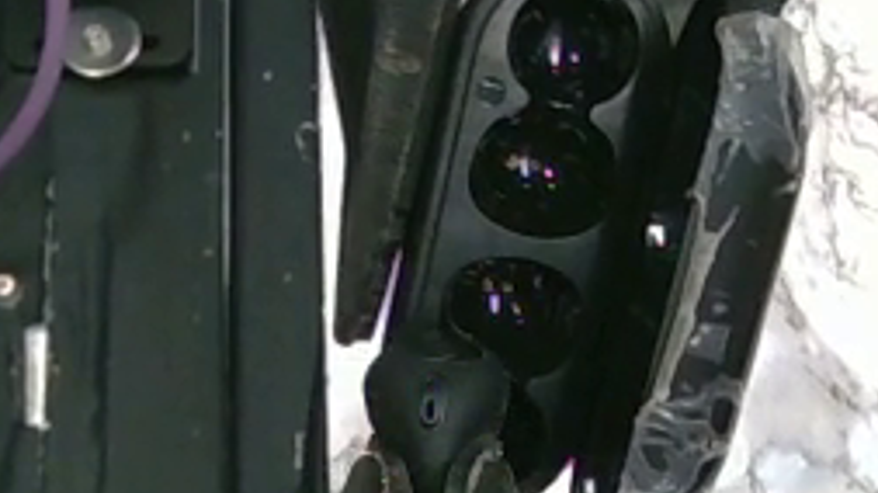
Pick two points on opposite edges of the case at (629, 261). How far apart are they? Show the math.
Actual size ≈ 4.1 cm
Endpoints: (418, 208), (768, 296)
Apparent size = √((768 - 418)² + (296 - 208)²) = 361 px
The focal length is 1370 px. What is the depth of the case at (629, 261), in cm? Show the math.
Depth = focal length × actual size / apparent size = 1370 × 4.1 / 361 = 15.6 cm
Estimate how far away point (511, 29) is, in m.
0.153
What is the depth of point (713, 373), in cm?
14.9
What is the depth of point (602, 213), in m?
0.158
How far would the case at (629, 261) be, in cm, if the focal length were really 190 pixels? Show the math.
Depth = focal length × actual size / apparent size = 190 × 4.1 / 361 = 2.2 cm
